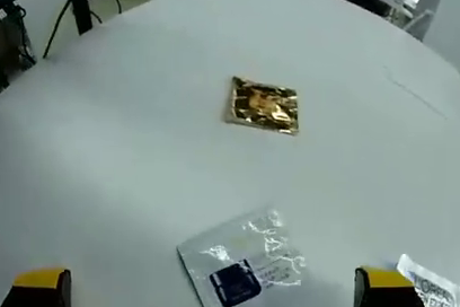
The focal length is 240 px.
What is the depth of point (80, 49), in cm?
25.9
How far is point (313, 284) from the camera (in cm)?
11.9
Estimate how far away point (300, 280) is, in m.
0.12
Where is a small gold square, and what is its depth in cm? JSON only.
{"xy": [257, 104], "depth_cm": 20.3}
